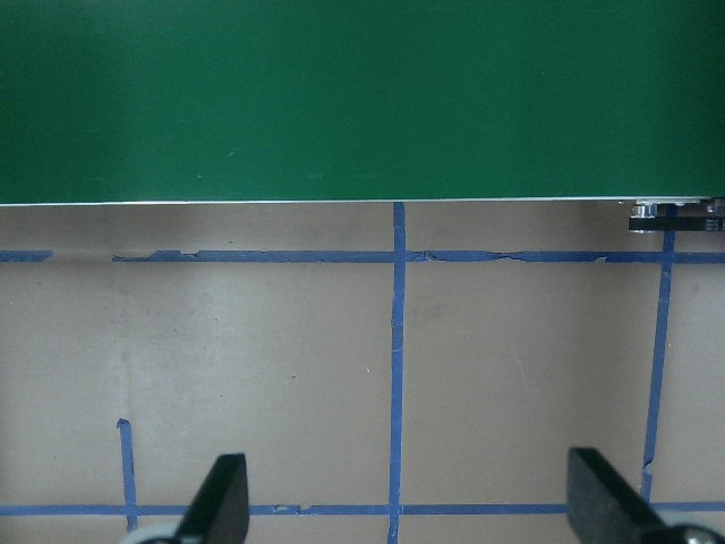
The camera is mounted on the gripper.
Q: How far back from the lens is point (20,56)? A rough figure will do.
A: approx. 14 inches
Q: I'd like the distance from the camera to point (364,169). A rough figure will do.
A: approx. 15 inches
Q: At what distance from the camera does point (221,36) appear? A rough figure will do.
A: approx. 14 inches
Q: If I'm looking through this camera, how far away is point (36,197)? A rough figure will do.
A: approx. 15 inches
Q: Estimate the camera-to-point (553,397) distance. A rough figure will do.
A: approx. 19 inches
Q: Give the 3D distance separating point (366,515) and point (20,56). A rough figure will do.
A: approx. 18 inches
